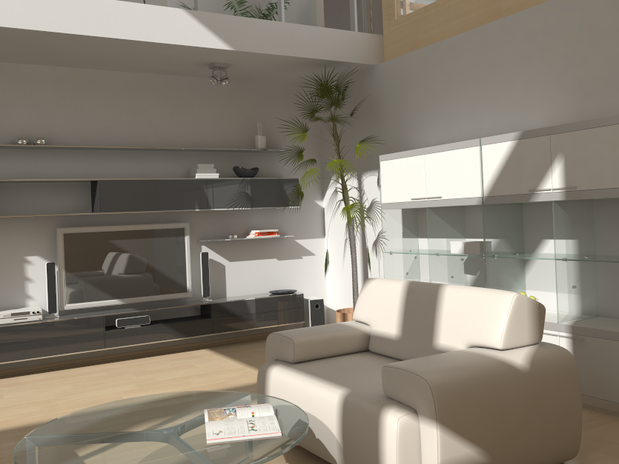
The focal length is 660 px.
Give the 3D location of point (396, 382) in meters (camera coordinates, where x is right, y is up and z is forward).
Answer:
(0.38, -0.66, 2.87)

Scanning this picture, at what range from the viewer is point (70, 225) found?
19.6 feet

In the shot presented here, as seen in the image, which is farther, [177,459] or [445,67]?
[445,67]

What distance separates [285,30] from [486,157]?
229 cm

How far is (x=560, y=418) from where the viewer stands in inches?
119

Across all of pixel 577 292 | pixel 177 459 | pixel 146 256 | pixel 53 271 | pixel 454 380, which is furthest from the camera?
pixel 146 256

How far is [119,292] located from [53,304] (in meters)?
0.59

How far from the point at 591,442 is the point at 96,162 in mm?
4674

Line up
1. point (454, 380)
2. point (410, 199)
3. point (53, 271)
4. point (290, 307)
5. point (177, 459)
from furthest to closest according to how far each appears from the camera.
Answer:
point (290, 307) > point (53, 271) > point (410, 199) > point (454, 380) > point (177, 459)

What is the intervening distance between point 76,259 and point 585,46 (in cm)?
448

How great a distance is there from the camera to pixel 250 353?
6.15 m

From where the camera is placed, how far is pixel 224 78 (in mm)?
6086

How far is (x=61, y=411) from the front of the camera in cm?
450

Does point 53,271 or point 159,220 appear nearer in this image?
point 53,271

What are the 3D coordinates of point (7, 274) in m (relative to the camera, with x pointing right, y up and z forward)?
(-2.61, -0.36, 5.71)

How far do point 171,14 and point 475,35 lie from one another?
246 centimetres

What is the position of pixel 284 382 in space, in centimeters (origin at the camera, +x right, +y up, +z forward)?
(-13, -79, 350)

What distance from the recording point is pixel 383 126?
20.7ft

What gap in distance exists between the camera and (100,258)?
6.02 meters

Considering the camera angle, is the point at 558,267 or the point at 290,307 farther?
the point at 290,307

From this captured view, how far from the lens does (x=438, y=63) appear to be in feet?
18.3

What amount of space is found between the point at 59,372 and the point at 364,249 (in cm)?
305

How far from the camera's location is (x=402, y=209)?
5.84m
